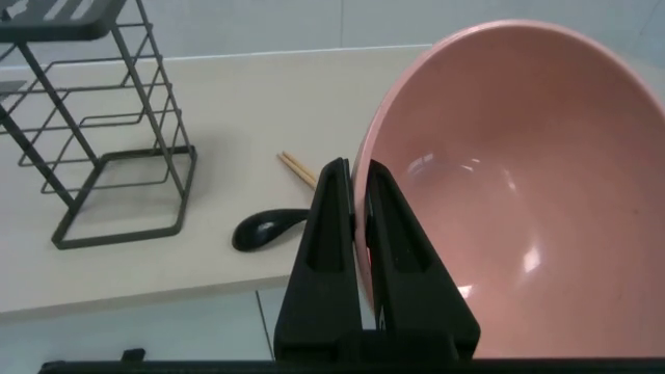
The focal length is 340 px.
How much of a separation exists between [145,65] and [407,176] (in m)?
0.749

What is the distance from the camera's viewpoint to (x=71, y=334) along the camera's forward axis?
33.7 centimetres

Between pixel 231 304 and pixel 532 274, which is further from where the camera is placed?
pixel 231 304

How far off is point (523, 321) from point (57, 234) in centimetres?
40.8

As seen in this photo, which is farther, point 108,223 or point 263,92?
point 263,92

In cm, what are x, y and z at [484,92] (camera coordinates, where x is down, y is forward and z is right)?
(-4.2, 14.2, 6.5)

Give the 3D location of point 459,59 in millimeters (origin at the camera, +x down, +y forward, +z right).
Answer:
(-48, 122, 47)

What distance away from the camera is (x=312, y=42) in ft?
2.548

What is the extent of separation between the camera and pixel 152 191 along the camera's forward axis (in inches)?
15.78

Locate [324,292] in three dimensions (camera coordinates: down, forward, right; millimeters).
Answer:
(20, 70, -1)

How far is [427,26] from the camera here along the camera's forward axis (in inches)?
31.27

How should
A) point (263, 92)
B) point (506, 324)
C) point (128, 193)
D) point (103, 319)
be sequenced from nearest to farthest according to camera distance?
1. point (506, 324)
2. point (103, 319)
3. point (128, 193)
4. point (263, 92)

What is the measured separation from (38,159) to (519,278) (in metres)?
0.418

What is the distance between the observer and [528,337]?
14.5cm

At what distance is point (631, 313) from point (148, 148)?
1.679 ft

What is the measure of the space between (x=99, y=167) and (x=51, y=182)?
8.0cm

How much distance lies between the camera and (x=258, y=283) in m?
0.311

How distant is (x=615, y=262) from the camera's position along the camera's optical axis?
0.477 ft

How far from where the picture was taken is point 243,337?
384mm

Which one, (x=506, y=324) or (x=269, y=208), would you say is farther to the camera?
(x=269, y=208)

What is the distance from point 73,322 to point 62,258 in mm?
62

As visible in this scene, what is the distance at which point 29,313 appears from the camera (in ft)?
0.971

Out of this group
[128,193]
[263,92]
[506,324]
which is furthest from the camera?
[263,92]
